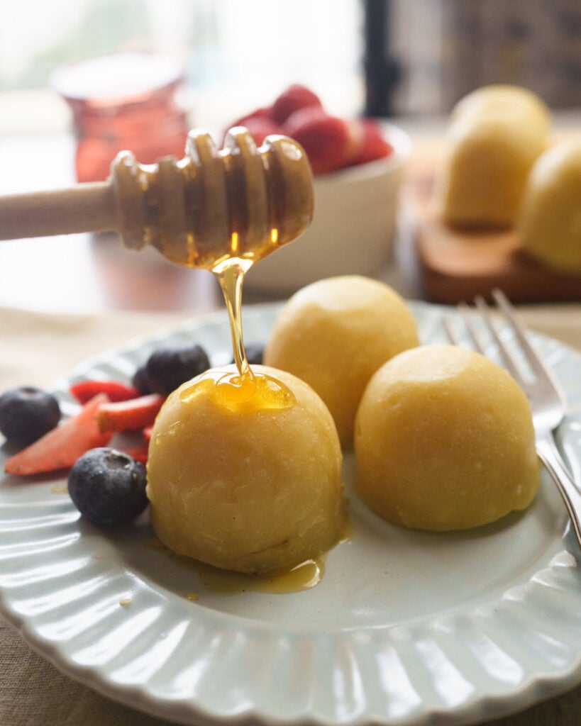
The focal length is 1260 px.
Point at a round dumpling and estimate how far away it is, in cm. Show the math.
Pixel: (246, 472)
Endpoints: (184, 385), (307, 557)
Size in the image = sqrt((307 - 184)^2 + (557 - 385)^2) = 211 px
Actual size: about 5.0 cm
Distance = focal length * actual size / size in the image = 1260 * 5.0 / 211 = 29.9 cm
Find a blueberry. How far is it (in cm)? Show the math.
Pixel: (108, 486)
Endpoints: (74, 462), (143, 510)
Size in the image = sqrt((143 - 74)^2 + (510 - 462)^2) = 84 px
Actual size: about 2.0 cm
Distance = focal length * actual size / size in the image = 1260 * 2.0 / 84 = 30.0 cm
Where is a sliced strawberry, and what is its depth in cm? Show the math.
Pixel: (62, 443)
Endpoints: (8, 473), (108, 399)
Size in the image = sqrt((108 - 8)^2 + (473 - 399)^2) = 124 px
Actual size: about 3.2 cm
Distance = focal length * actual size / size in the image = 1260 * 3.2 / 124 = 32.5 cm
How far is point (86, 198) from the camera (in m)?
0.259
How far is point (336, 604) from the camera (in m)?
0.284
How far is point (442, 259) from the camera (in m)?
0.434
